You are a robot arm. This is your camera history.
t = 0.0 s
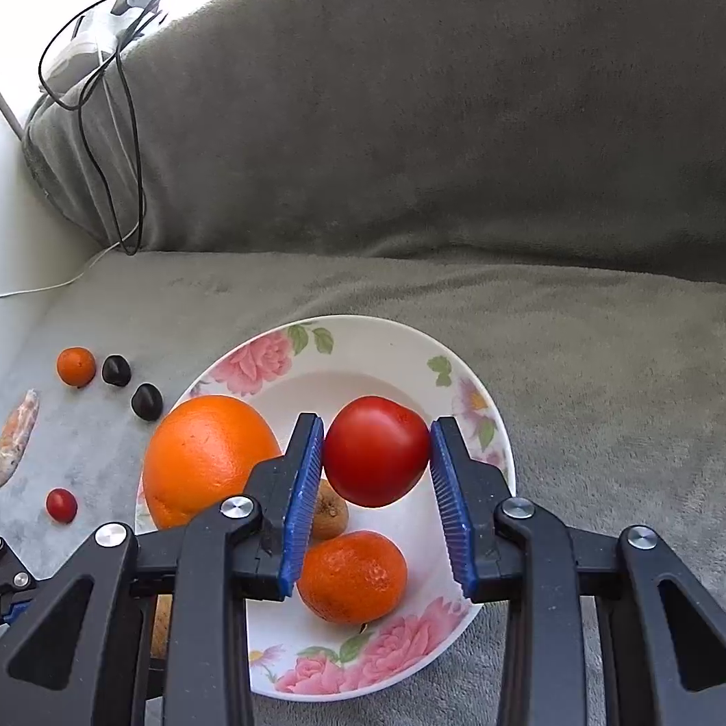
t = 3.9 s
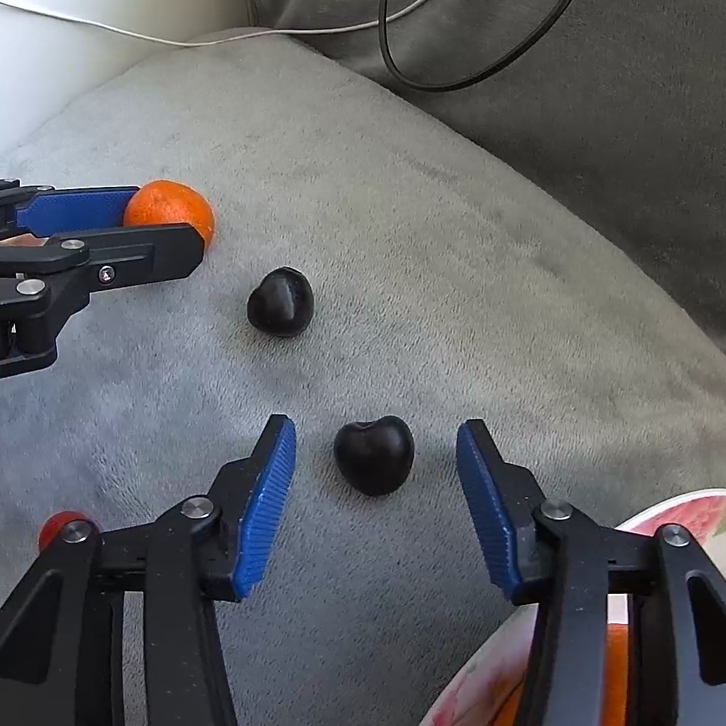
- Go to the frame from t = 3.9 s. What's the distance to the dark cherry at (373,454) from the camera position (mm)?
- It's roughly 112 mm from the lens.
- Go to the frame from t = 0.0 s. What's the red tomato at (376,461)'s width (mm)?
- I'd put it at 30 mm.
